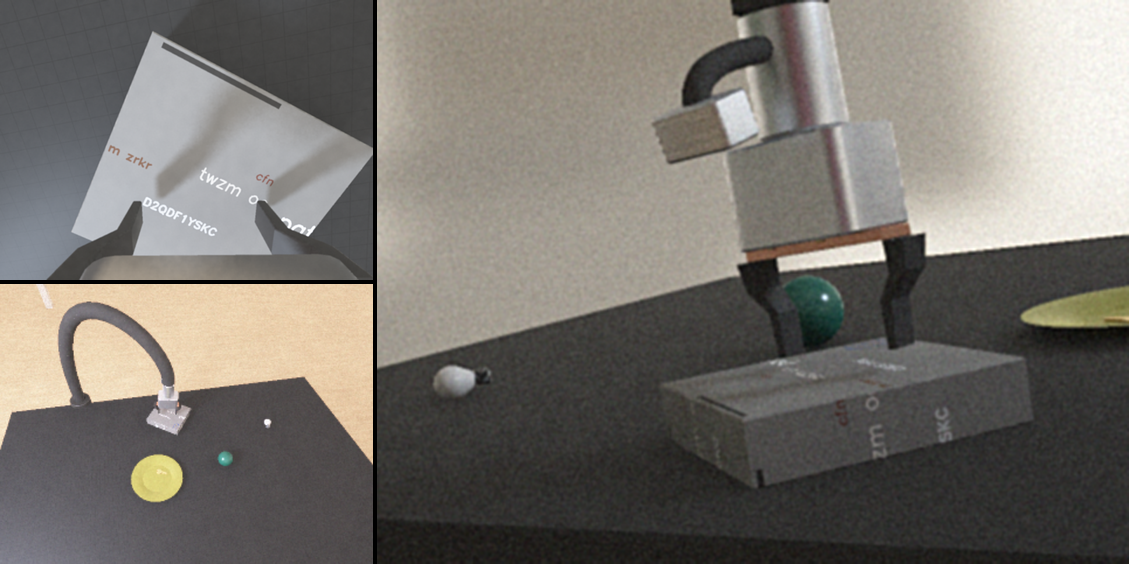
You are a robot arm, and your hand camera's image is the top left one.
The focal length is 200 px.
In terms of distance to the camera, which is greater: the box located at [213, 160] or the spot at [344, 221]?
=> the spot at [344, 221]
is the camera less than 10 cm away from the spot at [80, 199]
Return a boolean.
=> false
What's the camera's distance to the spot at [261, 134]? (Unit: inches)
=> 5 in
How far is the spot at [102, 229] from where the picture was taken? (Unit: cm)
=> 14 cm
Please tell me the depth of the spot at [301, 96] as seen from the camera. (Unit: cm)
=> 14 cm
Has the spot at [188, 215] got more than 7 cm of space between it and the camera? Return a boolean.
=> true
